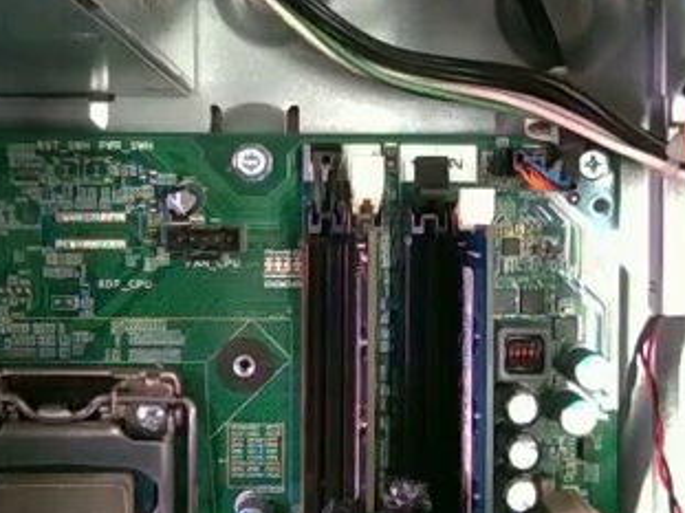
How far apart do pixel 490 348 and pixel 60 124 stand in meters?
0.10

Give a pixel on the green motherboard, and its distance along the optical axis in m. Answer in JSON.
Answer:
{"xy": [75, 245], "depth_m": 0.185}

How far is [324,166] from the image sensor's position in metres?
0.18

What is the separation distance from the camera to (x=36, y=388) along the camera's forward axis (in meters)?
0.18

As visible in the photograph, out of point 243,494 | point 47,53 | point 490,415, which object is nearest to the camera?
point 47,53

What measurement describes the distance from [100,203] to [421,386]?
7.7cm

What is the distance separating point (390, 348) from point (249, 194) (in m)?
0.04

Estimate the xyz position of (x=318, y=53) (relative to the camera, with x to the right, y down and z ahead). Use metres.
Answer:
(-0.006, -0.045, 0.193)

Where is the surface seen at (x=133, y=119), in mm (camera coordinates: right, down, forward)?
(-46, -30, 189)

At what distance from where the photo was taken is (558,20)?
196mm

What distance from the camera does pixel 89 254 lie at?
0.18 metres

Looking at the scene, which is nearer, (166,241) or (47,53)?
(47,53)

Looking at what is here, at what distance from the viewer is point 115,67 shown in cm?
14.7

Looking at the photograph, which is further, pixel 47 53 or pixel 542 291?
pixel 542 291

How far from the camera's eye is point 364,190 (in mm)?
172

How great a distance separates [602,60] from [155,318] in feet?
0.38

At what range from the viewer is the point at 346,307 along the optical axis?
0.18 metres

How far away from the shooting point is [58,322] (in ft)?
0.61
